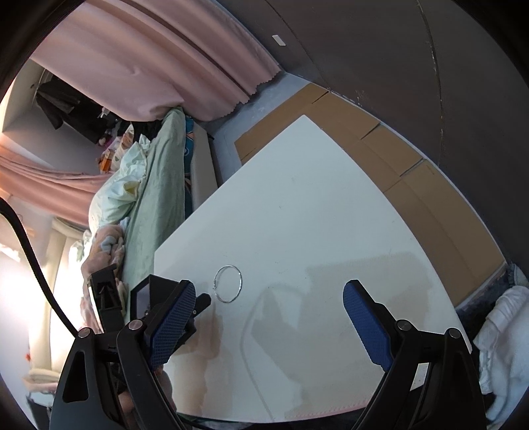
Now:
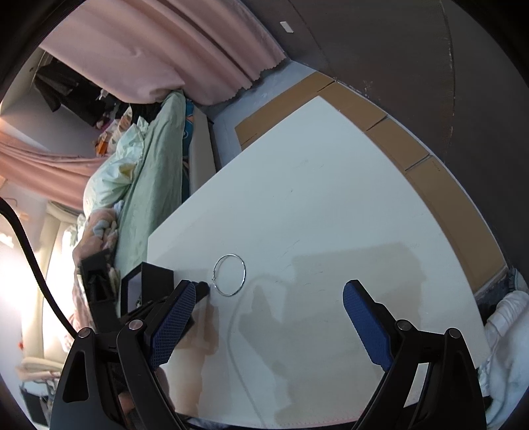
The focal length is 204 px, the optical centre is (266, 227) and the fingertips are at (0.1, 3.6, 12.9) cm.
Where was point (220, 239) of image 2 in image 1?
[220, 252]
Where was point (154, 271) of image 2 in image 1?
[161, 282]
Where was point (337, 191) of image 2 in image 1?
[320, 204]
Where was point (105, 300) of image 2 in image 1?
[112, 307]
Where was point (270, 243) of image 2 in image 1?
[264, 255]
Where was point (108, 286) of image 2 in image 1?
[116, 296]
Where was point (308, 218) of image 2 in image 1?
[296, 231]
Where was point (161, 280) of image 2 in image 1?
[167, 291]
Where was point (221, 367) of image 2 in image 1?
[222, 370]
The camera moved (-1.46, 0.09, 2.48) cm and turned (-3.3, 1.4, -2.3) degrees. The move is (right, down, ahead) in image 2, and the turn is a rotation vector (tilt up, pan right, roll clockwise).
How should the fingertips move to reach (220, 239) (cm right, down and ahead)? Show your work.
Same point in image 1: (220, 252)
Lens distortion: small
Without the rotation = (220, 252) rotated by (3.3, -1.4, 2.3) degrees = (214, 238)
Parallax in x = 214 - 220 = -6 px, too small to triangulate
Depth by eye ≈ 26.1 cm
Right of the camera ≈ -6.1 cm
Down from the camera ≈ 1.6 cm
Offset = (right, down, depth) - fingertips = (-6.1, 1.6, 26.1) - (0.1, 3.6, 12.9) = (-6.2, -2.0, 13.2) cm
Between the fingers? no
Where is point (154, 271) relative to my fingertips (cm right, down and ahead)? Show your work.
Same point in image 1: (161, 282)
Lens distortion: too large to triangulate
Depth by eye ≈ 26.8 cm
Right of the camera ≈ -16.9 cm
Down from the camera ≈ 6.6 cm
Offset = (right, down, depth) - fingertips = (-16.9, 6.6, 26.8) - (0.1, 3.6, 12.9) = (-17.0, 3.0, 13.9) cm
Between the fingers? no
